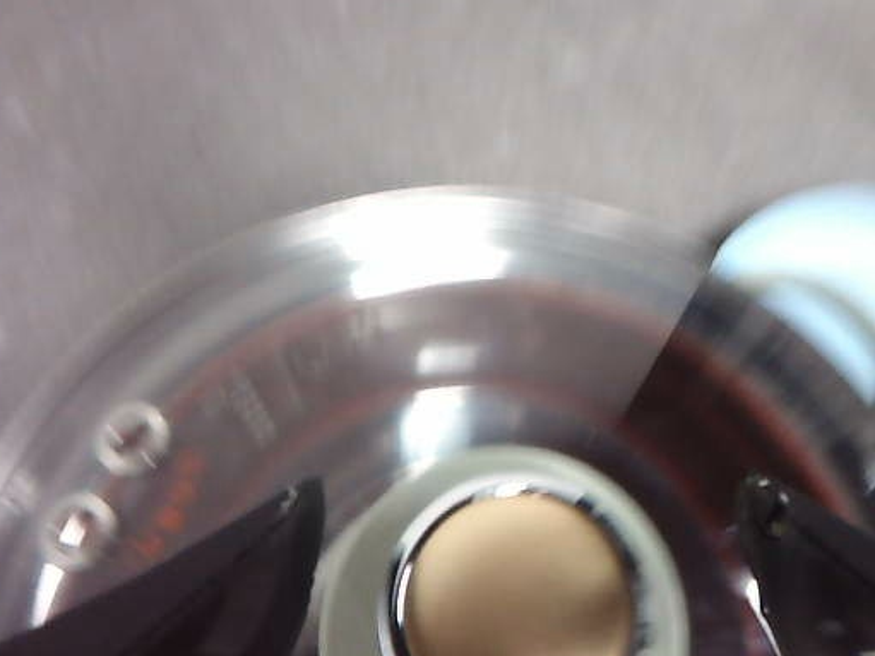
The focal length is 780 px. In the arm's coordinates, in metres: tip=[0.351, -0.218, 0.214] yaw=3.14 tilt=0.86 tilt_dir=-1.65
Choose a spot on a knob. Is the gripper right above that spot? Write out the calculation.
Knob: at (512, 608)
Spot straight below the gripper: (530, 511)
Error right in the picture ≈ -0.004 m
Error up in the picture ≈ -0.017 m
Picture right, in the arm's axes = (cos(yaw), sin(yaw)) = (cos(3.14), sin(3.14)) = (-1.000, 0.002)
Picture up, in the arm's axes = (-sin(yaw), cos(yaw)) = (-0.002, -1.000)
Move = error right · picture right + error up · picture up = -0.004 · (-1.000, 0.002) + (-0.017) · (-0.002, -1.000) = (0.004, 0.017) m
Goal = tip + move = (0.351, -0.218) + (0.004, 0.017) = (0.355, -0.201) m
Length of the move = √(0.004² + 0.017²) = 0.017 m
Lined up (within 0.02 m)? 0.017 < 0.02, so yes
